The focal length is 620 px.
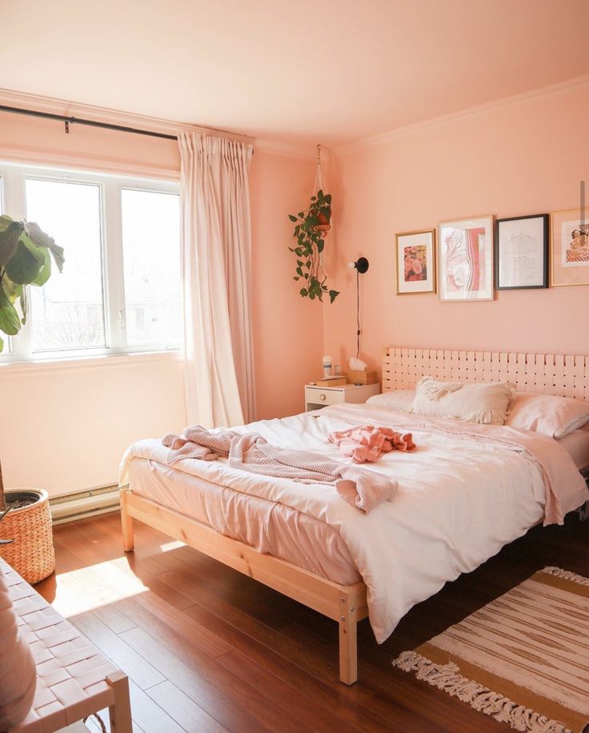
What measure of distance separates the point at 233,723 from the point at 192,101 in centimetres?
346

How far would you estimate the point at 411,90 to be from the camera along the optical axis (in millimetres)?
3801

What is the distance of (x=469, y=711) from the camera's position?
202cm

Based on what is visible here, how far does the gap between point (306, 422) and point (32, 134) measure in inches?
97.8

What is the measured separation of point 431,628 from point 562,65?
10.0 ft

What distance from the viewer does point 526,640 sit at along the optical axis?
2.42 meters

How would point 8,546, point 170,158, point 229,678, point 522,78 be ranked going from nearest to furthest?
point 229,678 → point 8,546 → point 522,78 → point 170,158

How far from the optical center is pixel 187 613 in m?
2.73

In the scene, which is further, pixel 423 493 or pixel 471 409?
pixel 471 409

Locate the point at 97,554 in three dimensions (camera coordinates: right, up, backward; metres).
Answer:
(-1.11, -1.06, -3.46)

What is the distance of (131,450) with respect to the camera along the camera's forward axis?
11.3 feet

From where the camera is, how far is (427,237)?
4.56 metres

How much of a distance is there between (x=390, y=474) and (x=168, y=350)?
2.39 metres

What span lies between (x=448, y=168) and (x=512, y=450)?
89.1 inches

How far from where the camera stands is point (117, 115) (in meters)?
4.12

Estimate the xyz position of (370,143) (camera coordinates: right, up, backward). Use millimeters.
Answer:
(601, 1772, -4895)

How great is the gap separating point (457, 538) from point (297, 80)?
2.68 metres

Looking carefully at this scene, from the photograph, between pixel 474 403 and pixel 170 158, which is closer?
pixel 474 403

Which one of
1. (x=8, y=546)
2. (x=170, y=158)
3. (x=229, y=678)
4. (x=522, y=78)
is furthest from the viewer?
(x=170, y=158)

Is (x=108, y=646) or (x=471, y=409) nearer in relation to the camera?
(x=108, y=646)

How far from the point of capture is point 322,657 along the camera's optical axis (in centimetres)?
235

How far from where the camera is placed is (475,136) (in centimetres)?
422

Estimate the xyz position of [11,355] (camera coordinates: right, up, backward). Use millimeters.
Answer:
(-1789, 68, -3893)
